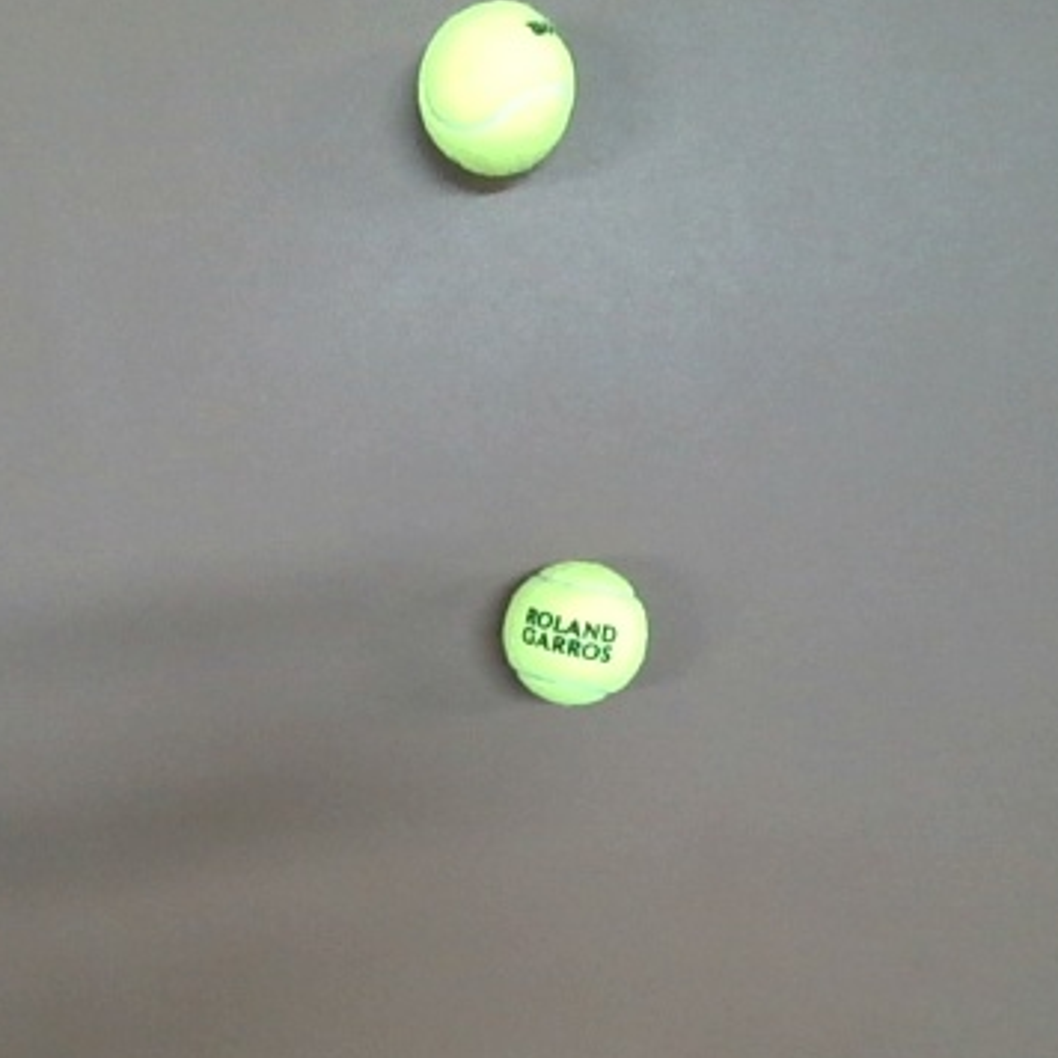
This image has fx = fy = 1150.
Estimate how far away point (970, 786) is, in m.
0.605
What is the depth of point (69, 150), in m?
0.531
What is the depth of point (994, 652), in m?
0.586
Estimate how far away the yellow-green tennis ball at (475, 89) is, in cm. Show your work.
True span ≈ 6.6 cm
Endpoints: (420, 89), (575, 89)
Span in pixels = 575 - 420 = 155 px
Depth = focal length × true span / span in pixels = 1150 × 6.6 / 155 = 49.0 cm
